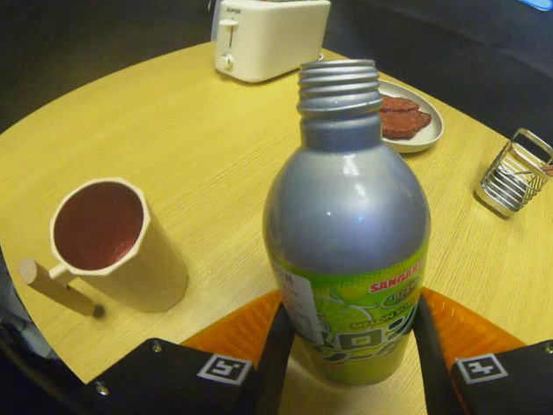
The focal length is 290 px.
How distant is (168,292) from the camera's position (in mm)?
215

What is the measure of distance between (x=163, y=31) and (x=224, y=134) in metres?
0.773

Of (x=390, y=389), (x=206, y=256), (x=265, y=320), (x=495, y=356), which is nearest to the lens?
(x=495, y=356)

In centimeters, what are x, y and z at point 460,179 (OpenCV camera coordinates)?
(24.5, -4.0, 33.1)

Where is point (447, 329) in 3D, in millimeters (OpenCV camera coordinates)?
(65, 60, 93)

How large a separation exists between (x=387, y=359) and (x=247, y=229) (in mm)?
198

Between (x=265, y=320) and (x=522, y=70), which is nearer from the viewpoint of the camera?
(x=265, y=320)

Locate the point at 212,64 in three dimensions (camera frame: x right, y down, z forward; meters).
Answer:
(-0.163, -0.348, 0.559)

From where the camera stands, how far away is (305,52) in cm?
49.2

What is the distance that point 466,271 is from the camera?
0.806ft

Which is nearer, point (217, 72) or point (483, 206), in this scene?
point (483, 206)

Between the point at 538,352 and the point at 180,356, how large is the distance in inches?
4.80

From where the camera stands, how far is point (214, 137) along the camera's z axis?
15.40 inches

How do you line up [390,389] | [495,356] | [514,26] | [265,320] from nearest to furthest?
[495,356], [265,320], [390,389], [514,26]

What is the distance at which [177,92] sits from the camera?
0.479m

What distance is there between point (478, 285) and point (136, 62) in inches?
44.44

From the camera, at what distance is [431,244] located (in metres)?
0.269

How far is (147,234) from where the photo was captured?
6.38 inches

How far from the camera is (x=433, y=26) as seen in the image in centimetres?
45.6

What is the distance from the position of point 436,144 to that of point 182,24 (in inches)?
38.85

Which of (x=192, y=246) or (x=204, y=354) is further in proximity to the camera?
(x=192, y=246)

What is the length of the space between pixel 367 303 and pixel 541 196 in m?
0.437

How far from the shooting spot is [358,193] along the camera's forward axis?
3.23 inches
